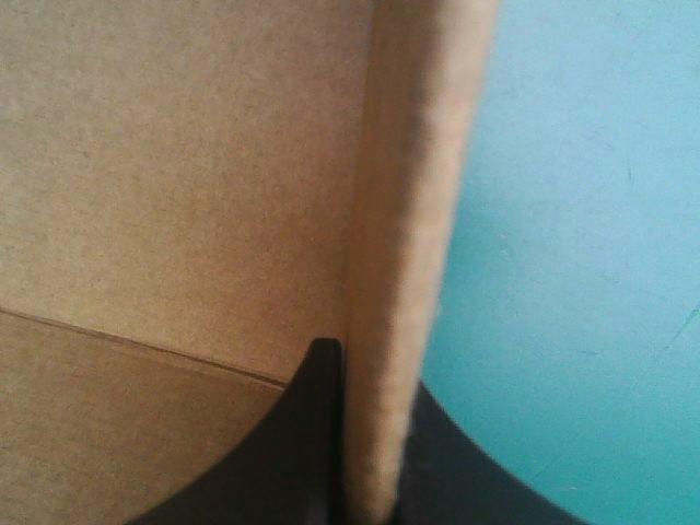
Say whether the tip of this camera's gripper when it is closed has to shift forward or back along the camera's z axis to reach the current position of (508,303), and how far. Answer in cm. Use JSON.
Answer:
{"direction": "forward", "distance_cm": 7.6}

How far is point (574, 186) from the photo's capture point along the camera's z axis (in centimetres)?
18.8

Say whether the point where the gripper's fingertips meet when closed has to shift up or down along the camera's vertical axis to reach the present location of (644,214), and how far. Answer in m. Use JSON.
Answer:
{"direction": "up", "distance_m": 0.040}

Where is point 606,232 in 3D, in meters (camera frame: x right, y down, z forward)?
(0.090, -0.002, 0.190)

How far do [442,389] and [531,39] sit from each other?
129mm

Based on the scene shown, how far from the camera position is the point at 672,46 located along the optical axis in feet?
0.579

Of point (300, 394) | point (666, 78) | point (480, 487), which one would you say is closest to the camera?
point (480, 487)

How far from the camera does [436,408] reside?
0.090 metres

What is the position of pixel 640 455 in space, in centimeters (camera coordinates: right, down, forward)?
(10.9, 8.2, 20.5)

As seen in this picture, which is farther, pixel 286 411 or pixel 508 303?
pixel 508 303

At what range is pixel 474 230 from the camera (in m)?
0.195

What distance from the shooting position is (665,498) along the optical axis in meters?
0.207

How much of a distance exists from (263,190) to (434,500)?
0.133 metres

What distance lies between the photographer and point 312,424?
83 millimetres

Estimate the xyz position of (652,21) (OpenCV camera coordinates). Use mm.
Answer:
(98, -70, 176)

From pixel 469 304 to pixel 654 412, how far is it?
7.9 centimetres

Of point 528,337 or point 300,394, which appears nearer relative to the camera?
point 300,394

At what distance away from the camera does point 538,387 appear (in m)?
0.204

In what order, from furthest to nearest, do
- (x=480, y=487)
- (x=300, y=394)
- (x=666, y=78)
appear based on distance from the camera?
(x=666, y=78), (x=300, y=394), (x=480, y=487)

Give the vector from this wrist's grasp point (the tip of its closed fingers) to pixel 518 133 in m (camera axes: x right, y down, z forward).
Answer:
(0.057, -0.068, 0.064)

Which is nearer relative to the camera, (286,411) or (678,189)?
(286,411)

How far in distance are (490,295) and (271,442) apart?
0.446ft

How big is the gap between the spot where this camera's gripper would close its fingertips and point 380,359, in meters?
0.018

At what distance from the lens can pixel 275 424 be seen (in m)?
0.084

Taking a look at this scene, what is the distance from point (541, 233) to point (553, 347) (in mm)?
43

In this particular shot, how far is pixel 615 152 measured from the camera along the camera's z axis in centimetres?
18.5

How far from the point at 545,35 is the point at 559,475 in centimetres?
16.2
